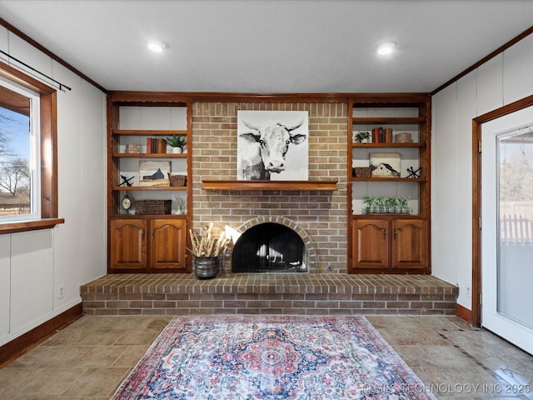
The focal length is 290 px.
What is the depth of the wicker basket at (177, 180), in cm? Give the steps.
Opposite edges: (169, 180), (187, 180)
Physical size ≈ 21.8 cm
Size in the image = 187 − 169 = 18 px
Distance = focal length × physical size / size in the image = 290 × 21.8 / 18 = 351.2 cm
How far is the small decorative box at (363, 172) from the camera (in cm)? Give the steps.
Opposite edges: (352, 171), (372, 171)
Physical size ≈ 24.5 cm
Size in the image = 372 − 352 = 20 px
Distance = focal length × physical size / size in the image = 290 × 24.5 / 20 = 355.2 cm
